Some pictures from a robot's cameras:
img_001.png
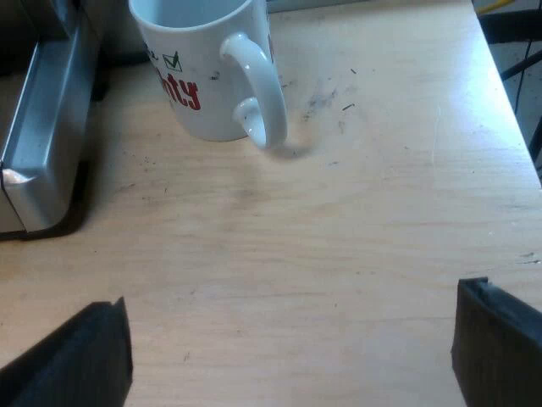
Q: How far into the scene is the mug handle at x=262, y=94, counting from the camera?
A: 29.7 cm
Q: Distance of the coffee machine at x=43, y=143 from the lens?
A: 31.8 cm
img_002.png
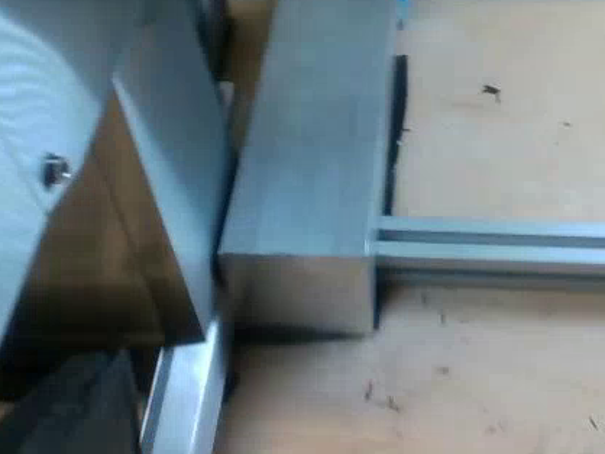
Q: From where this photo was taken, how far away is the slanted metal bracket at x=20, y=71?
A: 25.6 cm
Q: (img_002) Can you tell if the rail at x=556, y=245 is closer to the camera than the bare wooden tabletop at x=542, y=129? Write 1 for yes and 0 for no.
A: 1
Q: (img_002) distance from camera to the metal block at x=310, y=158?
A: 49.2 cm
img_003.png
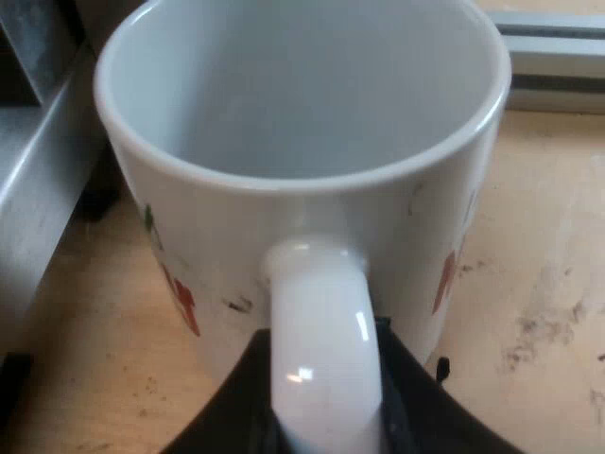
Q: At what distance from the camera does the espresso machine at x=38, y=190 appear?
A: 18.7 cm
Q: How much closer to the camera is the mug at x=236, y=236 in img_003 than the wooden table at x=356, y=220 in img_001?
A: 21.5 cm
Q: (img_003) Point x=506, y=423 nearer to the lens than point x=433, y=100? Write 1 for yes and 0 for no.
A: 0
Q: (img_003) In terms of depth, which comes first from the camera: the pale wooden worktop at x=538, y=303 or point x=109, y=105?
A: point x=109, y=105
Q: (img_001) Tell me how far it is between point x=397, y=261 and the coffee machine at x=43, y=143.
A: 22.5 cm
